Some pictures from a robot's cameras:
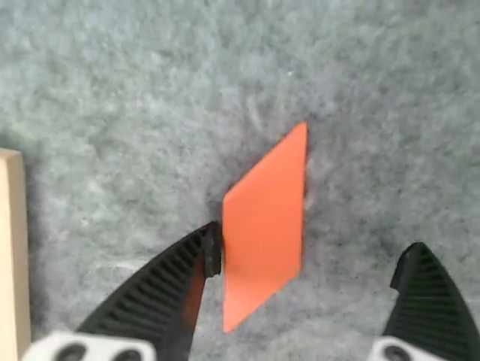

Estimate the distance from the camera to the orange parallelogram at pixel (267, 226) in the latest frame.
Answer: Looks like 4.4 inches.
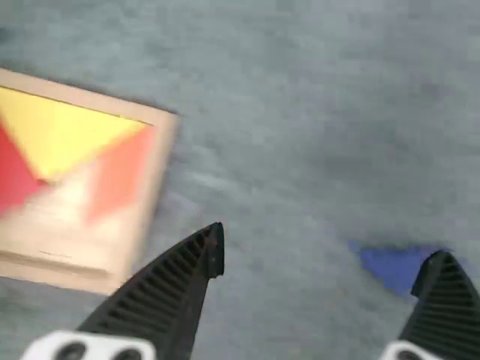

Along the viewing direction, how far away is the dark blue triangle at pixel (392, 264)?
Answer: Its depth is about 9.1 inches.
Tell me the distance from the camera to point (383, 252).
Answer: Maybe 9.1 inches.
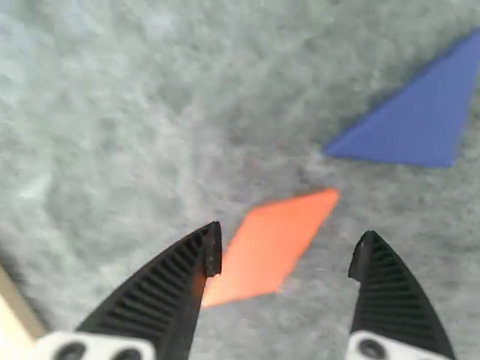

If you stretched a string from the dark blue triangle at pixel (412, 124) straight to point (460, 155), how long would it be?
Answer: Approximately 1.1 inches.
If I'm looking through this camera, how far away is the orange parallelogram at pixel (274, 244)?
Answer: I'd estimate 5.6 inches.
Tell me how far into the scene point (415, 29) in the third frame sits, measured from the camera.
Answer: 4.9 inches, roughly.
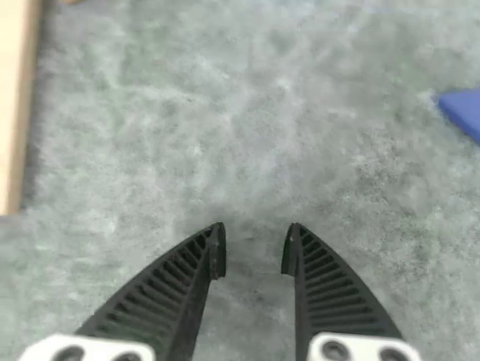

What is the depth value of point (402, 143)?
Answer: 5.3 inches, roughly.
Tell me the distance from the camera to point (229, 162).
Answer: It's about 5.0 inches away.
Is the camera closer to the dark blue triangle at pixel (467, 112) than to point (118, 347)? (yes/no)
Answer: No.
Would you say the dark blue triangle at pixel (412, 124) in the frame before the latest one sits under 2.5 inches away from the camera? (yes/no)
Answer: No.
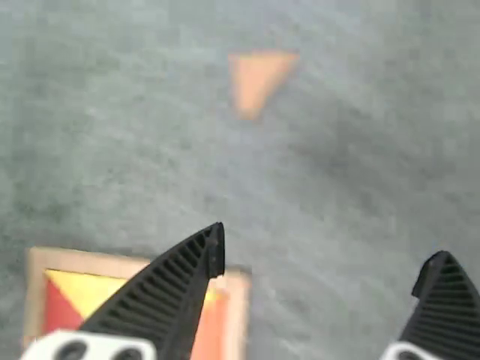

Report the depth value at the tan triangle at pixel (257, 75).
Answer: About 7.7 inches.
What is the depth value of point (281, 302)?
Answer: 7.7 inches from the camera.
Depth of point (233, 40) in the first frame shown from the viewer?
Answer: Roughly 4.0 inches from the viewpoint.
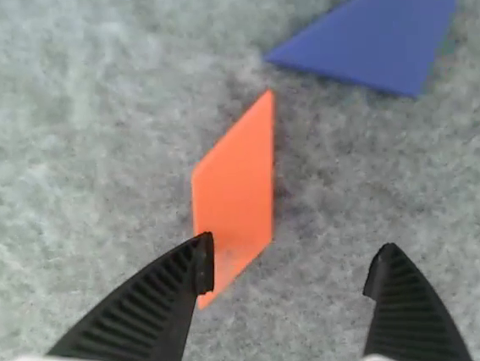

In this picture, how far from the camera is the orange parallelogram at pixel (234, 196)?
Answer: The orange parallelogram at pixel (234, 196) sits about 4.8 inches away.
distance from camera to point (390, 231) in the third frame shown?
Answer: It's roughly 5.6 inches from the lens.
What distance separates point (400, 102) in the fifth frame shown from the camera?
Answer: It's 7.6 inches away.
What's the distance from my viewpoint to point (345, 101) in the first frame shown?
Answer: It's roughly 4.3 inches from the lens.
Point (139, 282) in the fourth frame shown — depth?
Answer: Around 3.7 inches.
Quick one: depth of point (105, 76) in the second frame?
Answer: Estimated at 8.3 inches.
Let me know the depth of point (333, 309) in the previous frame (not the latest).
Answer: Somewhere near 7.6 inches.
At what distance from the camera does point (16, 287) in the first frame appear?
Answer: Depth: 4.5 inches.
